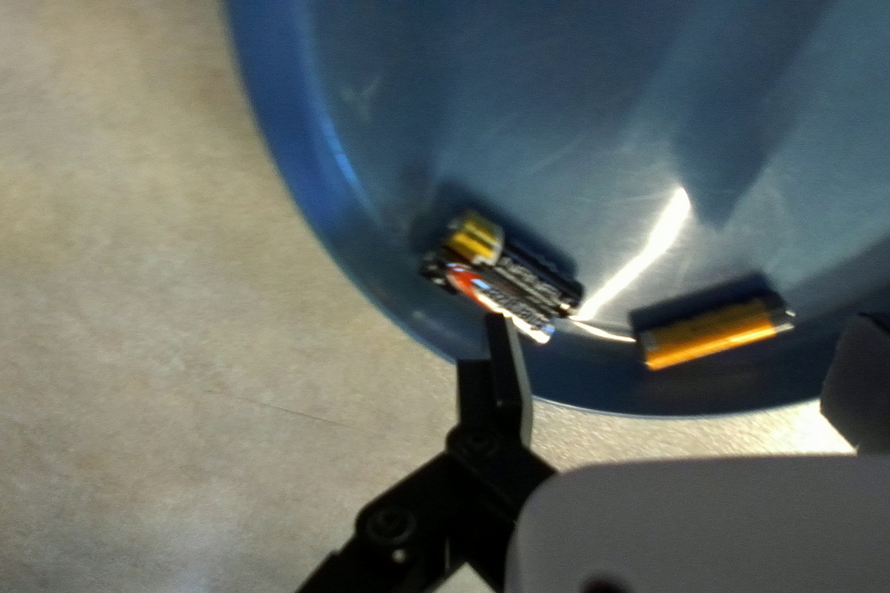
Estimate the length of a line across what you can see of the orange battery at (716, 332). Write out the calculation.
Real span ~ 1.4 cm
Endpoints: (710, 311), (722, 351)
Span in the image = sqrt((722 - 710)**2 + (351 - 311)**2) = 42 px
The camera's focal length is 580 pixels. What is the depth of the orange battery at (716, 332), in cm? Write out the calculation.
Distance = focal length * real span / span in the image = 580 * 1.4 / 42 = 19.3 cm
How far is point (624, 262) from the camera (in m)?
0.192
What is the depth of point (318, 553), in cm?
31.4
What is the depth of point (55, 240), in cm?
19.6
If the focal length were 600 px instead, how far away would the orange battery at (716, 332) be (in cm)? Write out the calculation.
Distance = focal length * real span / span in the image = 600 * 1.4 / 42 = 20.0 cm
